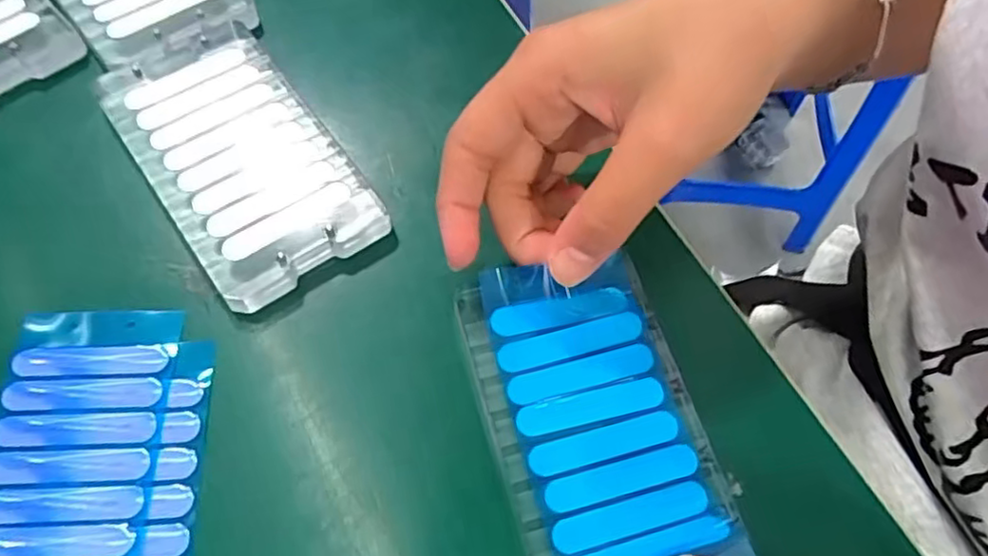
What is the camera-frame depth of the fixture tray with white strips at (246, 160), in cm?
26.4
